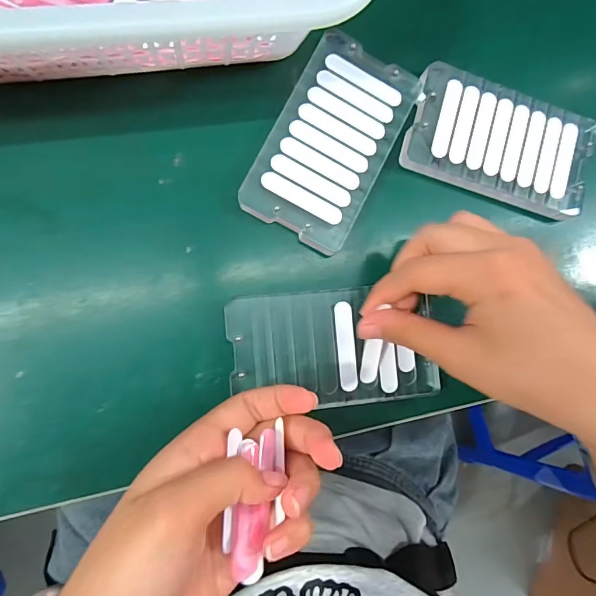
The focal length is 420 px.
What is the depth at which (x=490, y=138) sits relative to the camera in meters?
0.266

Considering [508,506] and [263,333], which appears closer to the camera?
[263,333]

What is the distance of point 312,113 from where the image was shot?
0.820 ft

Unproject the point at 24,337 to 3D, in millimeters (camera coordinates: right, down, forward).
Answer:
(-149, 22, 229)

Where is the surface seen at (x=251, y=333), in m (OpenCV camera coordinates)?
(-0.026, 0.020, 0.239)

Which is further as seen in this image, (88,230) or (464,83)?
(464,83)

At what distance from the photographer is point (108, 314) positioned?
0.775 ft

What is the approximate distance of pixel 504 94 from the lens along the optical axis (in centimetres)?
26.9

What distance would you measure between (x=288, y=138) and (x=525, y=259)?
14.6cm

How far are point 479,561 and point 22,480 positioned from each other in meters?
1.113

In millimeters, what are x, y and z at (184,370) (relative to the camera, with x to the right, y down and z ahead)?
(-65, 42, 241)

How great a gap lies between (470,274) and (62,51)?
0.223 metres

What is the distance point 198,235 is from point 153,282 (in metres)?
0.038

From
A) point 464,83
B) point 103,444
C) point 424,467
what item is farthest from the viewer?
point 424,467

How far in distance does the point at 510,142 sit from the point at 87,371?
11.48 inches

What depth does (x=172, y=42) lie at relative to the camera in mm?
209

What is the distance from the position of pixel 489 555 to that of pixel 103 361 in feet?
3.644

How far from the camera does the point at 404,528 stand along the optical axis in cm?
35.1

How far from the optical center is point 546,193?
269 mm

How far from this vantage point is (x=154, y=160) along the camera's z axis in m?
0.246

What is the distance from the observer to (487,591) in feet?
3.290

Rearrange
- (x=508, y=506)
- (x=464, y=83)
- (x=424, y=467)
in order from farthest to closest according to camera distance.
(x=508, y=506) > (x=424, y=467) > (x=464, y=83)

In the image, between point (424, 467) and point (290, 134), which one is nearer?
point (290, 134)
